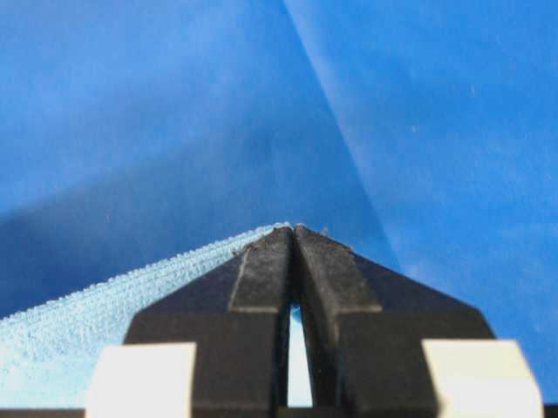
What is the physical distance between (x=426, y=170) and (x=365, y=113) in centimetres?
3.8

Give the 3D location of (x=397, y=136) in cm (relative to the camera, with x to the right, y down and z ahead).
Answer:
(5.5, -3.7, 25.8)

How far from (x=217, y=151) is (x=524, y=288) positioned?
14.7cm

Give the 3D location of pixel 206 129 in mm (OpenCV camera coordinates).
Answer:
(-31, -39, 254)

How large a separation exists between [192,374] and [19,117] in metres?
0.220

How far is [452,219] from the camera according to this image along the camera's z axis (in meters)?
0.250

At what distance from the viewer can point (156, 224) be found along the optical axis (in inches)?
9.71

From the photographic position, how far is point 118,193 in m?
0.249

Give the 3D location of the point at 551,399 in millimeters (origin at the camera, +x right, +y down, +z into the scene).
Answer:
(116, 77, 238)

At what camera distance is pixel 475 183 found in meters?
0.255

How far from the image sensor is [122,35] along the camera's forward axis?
0.862ft

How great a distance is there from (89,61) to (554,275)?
0.751 ft

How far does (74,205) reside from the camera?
248 mm

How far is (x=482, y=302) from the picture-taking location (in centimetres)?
24.5

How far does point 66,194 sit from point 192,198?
2.16 inches

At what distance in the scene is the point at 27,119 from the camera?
0.825 ft

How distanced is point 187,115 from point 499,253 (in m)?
0.151

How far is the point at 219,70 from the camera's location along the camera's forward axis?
10.28 inches
